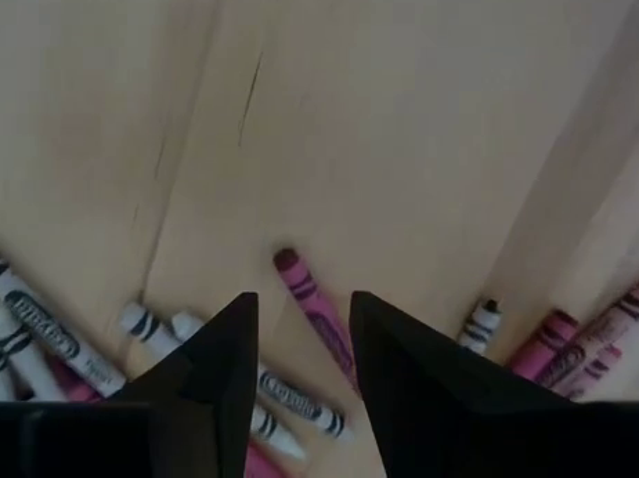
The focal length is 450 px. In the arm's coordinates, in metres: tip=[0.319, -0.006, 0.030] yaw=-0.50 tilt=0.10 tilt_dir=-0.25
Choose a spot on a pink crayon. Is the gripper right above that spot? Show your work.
Pink crayon: pixel (634, 307)
Where the gripper would land: (287, 250)
Offset right in the picture ≈ 0.129 m
Offset up in the picture ≈ -0.026 m
Picture right, in the arm's axes = (cos(yaw), sin(yaw)) = (cos(-0.50), sin(-0.50)) = (0.878, -0.479)
Picture up, in the arm's axes = (-sin(yaw), cos(yaw)) = (0.479, 0.878)
Move = offset right × picture right + offset up × picture up = 0.129 × (0.878, -0.479) + (-0.026) × (0.479, 0.878) = (0.101, -0.085) m
Goal = tip + move = (0.319, -0.006) + (0.101, -0.085) = (0.420, -0.091) m
Distance to move = √(0.101² + (-0.085)²) = 0.132 m
Lined up (within 0.02 m)? 0.132 ≥ 0.02, so no
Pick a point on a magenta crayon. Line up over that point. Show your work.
Magenta crayon: pixel (320, 310)
Where the gripper would land: (287, 250)
Offset right in the picture ≈ 0.012 m
Offset up in the picture ≈ -0.021 m
Picture right, in the arm's axes = (cos(yaw), sin(yaw)) = (cos(-0.50), sin(-0.50)) = (0.878, -0.479)
Picture up, in the arm's axes = (-sin(yaw), cos(yaw)) = (0.479, 0.878)
Move = offset right × picture right + offset up × picture up = 0.012 × (0.878, -0.479) + (-0.021) × (0.479, 0.878) = (0.000, -0.024) m
Goal = tip + move = (0.319, -0.006) + (0.000, -0.024) = (0.319, -0.030) m
Distance to move = √(0.000² + (-0.024)²) = 0.024 m
Lined up already (within 0.02 m)? 0.024 ≥ 0.02, so no
